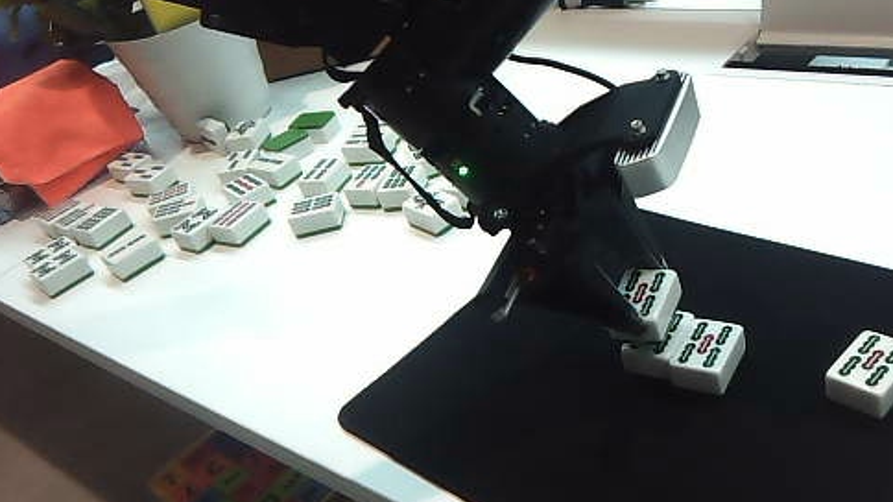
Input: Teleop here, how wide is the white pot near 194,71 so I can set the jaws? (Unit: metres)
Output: 0.130 metres wide.
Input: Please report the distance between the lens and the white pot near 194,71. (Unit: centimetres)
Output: 93.0 centimetres, roughly.
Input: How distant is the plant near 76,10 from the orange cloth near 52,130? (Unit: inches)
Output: That's roughly 5.3 inches.
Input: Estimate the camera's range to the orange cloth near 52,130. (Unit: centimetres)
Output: I'd estimate 92.6 centimetres.
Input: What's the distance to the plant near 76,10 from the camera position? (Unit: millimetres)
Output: The depth is 875 millimetres.
